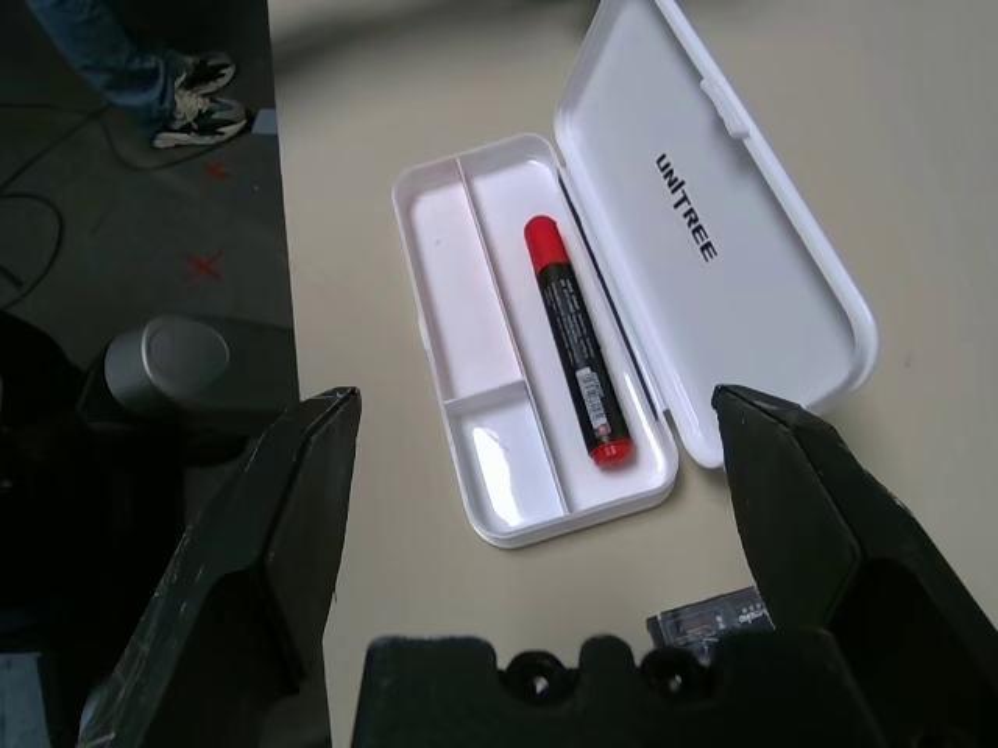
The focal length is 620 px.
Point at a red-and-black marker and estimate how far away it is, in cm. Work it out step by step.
Position in the image: (598, 405)
Opposite edges: (557, 347), (594, 334)
Span in the image = sqrt((594 - 557)^2 + (347 - 334)^2) = 39 px
Real span: about 1.6 cm
Depth = focal length * real span / span in the image = 620 * 1.6 / 39 = 25.4 cm
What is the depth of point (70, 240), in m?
1.459
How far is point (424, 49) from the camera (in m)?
0.369
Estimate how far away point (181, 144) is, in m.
1.511
